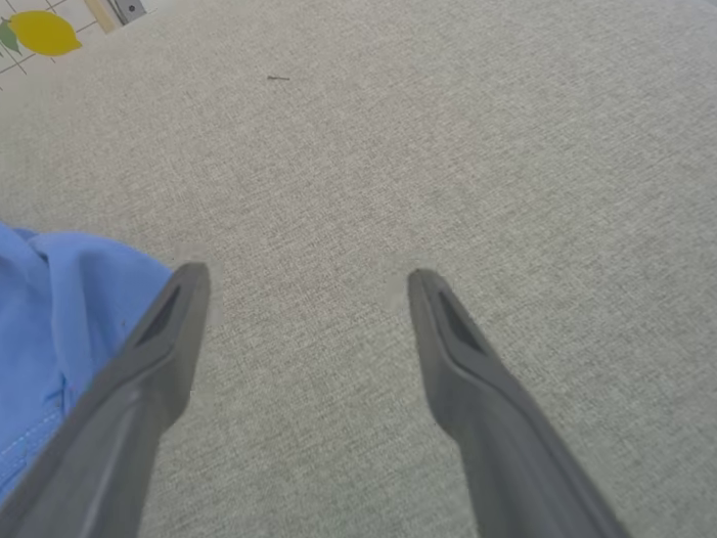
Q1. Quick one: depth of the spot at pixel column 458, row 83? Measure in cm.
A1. 24.0

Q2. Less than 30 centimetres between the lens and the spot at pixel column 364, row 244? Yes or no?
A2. Yes.

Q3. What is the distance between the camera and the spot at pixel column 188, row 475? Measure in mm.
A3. 160

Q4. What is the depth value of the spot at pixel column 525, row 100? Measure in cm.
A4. 22.8

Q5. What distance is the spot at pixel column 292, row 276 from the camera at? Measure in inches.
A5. 7.6

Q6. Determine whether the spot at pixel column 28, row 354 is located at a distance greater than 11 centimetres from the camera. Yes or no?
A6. Yes.

